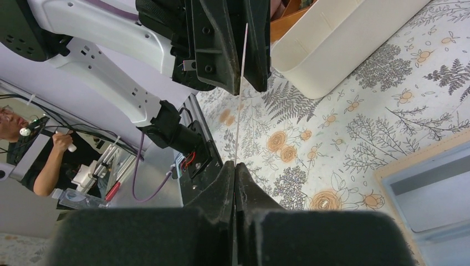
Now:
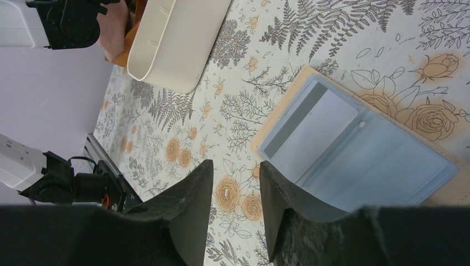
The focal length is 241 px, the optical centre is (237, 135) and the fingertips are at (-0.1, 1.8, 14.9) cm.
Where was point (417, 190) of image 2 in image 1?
out of view
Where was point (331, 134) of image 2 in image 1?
out of view
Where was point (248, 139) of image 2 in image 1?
[370, 165]
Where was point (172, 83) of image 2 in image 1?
[306, 86]
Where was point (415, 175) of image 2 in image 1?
out of view
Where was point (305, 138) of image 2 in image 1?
[453, 195]
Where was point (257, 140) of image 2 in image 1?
[384, 172]
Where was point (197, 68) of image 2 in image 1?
[336, 80]
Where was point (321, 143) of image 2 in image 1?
out of view
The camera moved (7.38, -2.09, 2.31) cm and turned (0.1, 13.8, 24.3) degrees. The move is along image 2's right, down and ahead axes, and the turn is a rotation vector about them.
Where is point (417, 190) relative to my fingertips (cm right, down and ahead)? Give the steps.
In image 1: out of view, so can't triangulate
Depth ≈ 15.1 cm
Right of the camera ≈ 11.5 cm
Down from the camera ≈ 3.5 cm
Offset = (right, down, depth) - fingertips = (11.5, 3.5, 15.1) - (-0.1, 1.8, 14.9) = (11.6, 1.7, 0.2) cm
Between the fingers? no
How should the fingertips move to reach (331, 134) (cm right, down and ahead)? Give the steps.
In image 1: out of view, so can't triangulate
Depth ≈ 20.1 cm
Right of the camera = (x - centre x) × depth / focal length = (331 - 237) × 20.1 / 241 = 7.8 cm
Down from the camera = (y - centre y) × depth / focal length = (134 - 135) × 20.1 / 241 = -0.1 cm
Offset = (right, down, depth) - fingertips = (7.8, -0.1, 20.1) - (-0.1, 1.8, 14.9) = (7.9, -1.9, 5.2) cm
Between the fingers? no
